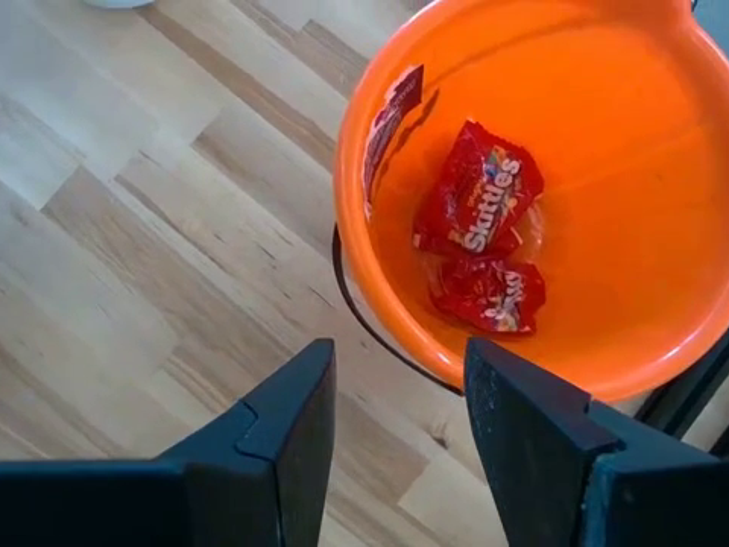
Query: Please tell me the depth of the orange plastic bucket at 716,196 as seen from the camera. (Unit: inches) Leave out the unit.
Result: 8.0
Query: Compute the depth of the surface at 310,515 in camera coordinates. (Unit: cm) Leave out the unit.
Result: 7.8
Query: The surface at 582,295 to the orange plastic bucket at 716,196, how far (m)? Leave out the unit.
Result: 0.081
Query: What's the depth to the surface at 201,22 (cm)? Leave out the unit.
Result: 31.3
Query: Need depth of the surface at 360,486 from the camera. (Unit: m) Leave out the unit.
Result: 0.308
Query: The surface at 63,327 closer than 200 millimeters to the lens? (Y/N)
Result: N
